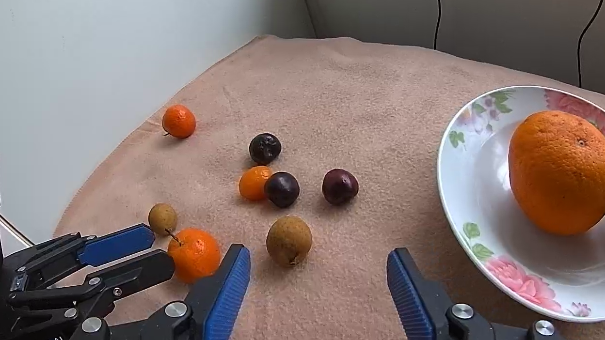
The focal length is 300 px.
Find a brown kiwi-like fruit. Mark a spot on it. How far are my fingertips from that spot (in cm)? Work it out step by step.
Where the fingertips would meet: pixel (318, 258), depth ≈ 12.9 cm
Brown kiwi-like fruit: pixel (288, 243), depth ≈ 16.5 cm
Forward = object depth − fingertip depth = 16.5 − 12.9 = 3.6 cm
Right of the fingertips ≈ -1.7 cm
Down from the fingertips ≈ 0.1 cm
Distance = √(forward² + right² + down²) = √(3.6² + (-1.7)² + 0.1²) = 4.0 cm
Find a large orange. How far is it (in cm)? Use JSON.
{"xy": [560, 160], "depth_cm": 10.9}
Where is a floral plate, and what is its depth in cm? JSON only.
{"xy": [541, 265], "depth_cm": 12.2}
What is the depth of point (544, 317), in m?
0.110
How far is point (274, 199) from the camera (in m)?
0.209
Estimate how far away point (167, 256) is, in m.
0.148
